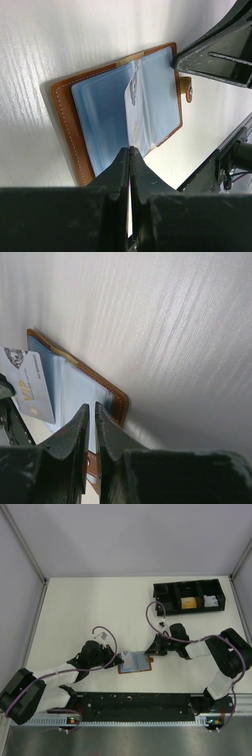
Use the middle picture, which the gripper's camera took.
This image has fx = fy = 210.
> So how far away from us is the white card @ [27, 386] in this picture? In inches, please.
~8.4 inches.
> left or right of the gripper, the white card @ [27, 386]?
Left.
